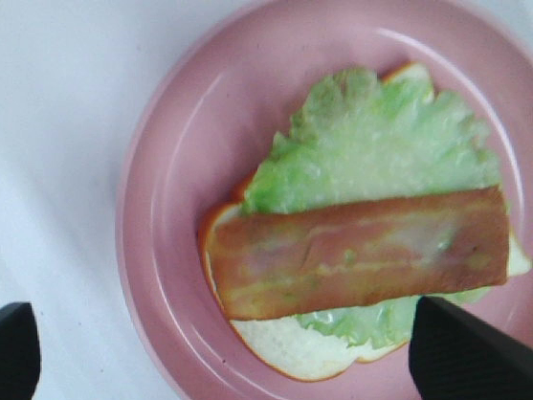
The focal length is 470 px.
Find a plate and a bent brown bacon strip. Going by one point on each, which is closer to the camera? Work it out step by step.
Plate: at (210, 122), depth ~ 21.9 cm
Bent brown bacon strip: at (357, 254), depth ~ 19.7 cm
Comparison: 19.7 < 21.9
Answer: bent brown bacon strip
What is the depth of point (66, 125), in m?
0.22
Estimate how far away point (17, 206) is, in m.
0.22
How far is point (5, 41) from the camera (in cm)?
21.6
